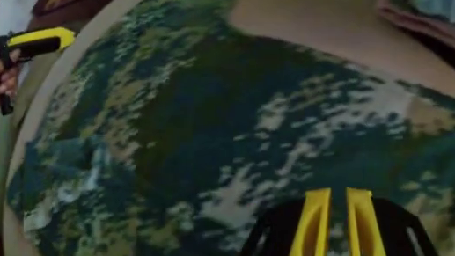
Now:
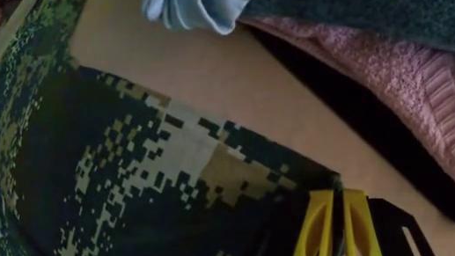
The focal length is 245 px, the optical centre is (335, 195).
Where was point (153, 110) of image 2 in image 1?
[355, 71]
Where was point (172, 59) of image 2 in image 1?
[358, 43]
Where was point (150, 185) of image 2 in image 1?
[361, 121]
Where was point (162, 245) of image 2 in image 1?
[374, 167]
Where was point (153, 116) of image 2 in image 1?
[355, 75]
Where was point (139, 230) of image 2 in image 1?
[349, 156]
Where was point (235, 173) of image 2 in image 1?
[431, 115]
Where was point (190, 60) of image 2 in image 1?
[375, 45]
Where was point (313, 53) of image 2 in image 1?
out of view
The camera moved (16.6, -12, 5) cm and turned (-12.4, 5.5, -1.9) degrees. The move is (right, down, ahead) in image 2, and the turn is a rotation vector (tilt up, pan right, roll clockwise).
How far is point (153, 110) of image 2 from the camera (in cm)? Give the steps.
In image 1: (355, 71)
Lens distortion: too large to triangulate
Depth ≈ 17.8 cm
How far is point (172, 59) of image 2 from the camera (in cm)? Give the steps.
In image 1: (358, 43)
Lens distortion: too large to triangulate
Depth ≈ 18.1 cm
